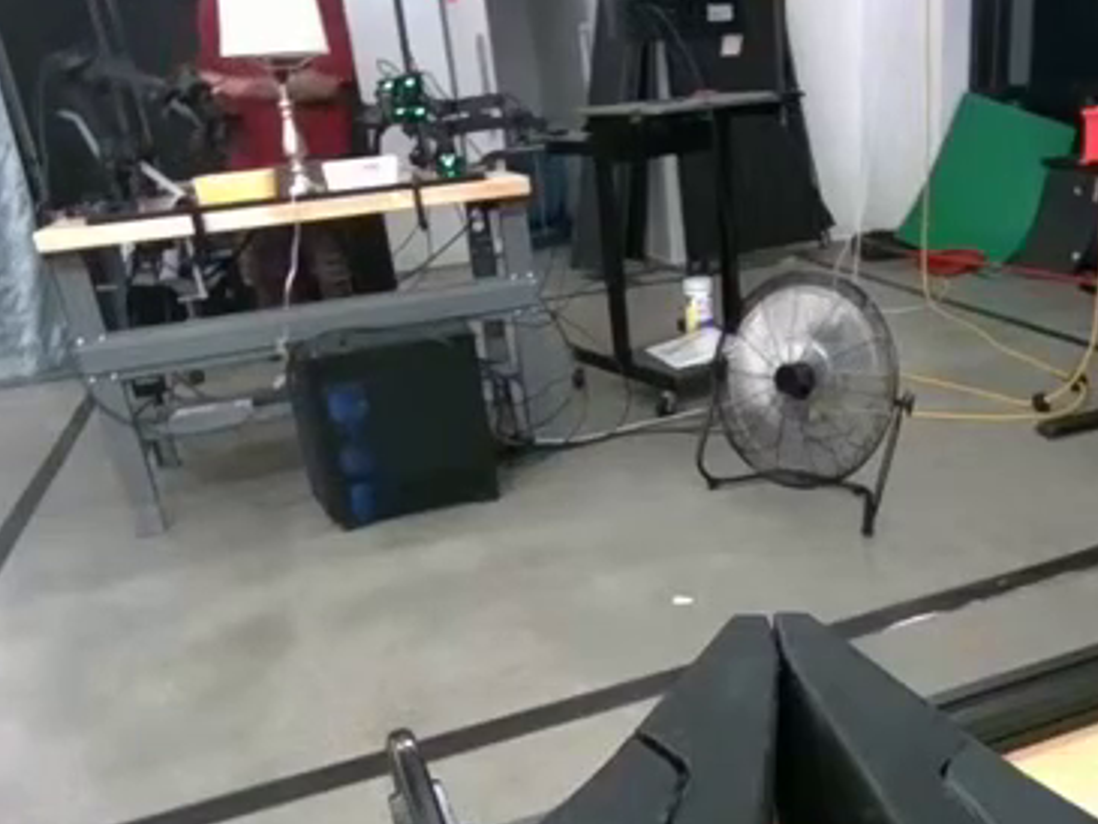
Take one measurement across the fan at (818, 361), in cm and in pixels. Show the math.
Actual size ≈ 51.1 cm
Endpoints: (782, 483), (843, 282)
Size in pixels = √((843 − 782)² + (483 − 282)²) = 210 px
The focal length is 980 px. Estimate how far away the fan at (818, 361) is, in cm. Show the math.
Depth = focal length × actual size / size in pixels = 980 × 51.1 / 210 = 238.5 cm
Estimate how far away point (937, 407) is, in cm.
303.5
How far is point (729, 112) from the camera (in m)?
3.014
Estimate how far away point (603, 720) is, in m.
1.725
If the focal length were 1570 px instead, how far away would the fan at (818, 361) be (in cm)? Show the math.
Depth = focal length × actual size / size in pixels = 1570 × 51.1 / 210 = 382.0 cm
